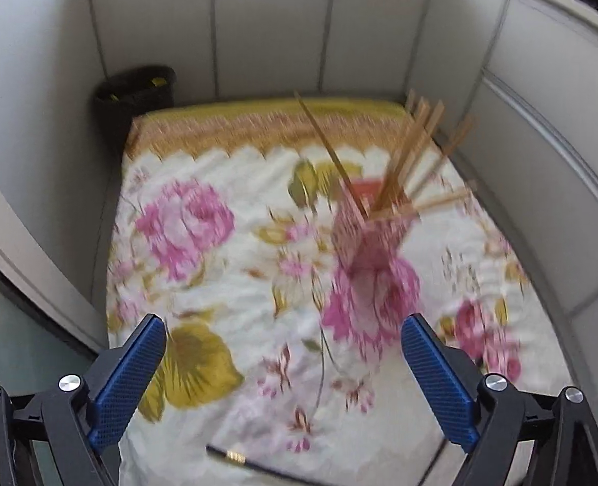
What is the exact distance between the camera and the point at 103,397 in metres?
0.065

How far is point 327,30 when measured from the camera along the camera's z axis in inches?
37.10

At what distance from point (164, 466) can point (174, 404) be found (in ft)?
0.235

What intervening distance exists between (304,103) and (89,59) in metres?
0.699

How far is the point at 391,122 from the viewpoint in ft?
2.065

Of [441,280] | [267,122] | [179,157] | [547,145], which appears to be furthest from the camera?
[547,145]

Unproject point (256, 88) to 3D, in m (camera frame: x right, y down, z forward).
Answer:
(-0.158, -0.580, 1.078)

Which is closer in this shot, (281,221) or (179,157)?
(281,221)

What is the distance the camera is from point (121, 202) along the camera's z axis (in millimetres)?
432

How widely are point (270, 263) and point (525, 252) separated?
33.05 inches

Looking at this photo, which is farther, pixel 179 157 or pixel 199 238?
pixel 179 157

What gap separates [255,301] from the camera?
0.371m

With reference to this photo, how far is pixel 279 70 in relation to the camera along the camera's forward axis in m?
1.040

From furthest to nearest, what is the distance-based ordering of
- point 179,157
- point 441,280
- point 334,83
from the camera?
1. point 334,83
2. point 179,157
3. point 441,280

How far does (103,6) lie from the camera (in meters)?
0.627

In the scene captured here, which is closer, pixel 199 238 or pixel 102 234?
pixel 199 238

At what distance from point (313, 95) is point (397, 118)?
0.633 meters

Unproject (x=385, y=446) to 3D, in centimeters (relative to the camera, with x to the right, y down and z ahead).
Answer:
(9.5, 21.9, 27.8)

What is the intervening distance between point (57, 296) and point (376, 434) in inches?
16.79

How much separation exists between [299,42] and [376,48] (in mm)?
320

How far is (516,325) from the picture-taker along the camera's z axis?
37.2 cm

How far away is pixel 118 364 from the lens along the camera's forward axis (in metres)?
0.078

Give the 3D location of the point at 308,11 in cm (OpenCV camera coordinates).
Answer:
(4.2, -78.9, 86.6)
